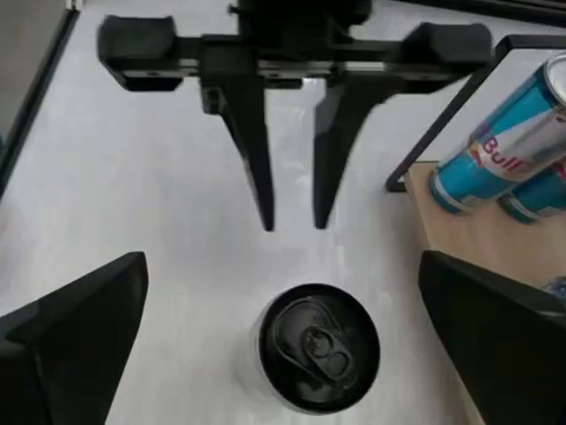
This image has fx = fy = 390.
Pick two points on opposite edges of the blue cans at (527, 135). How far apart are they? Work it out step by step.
Physical size ≈ 5.1 cm
Endpoints: (506, 100), (546, 165)
Size in the image = √((546 − 506)² + (165 − 100)²) = 76 px
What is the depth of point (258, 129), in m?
0.188
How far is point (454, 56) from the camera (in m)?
0.176
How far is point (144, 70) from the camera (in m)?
0.171
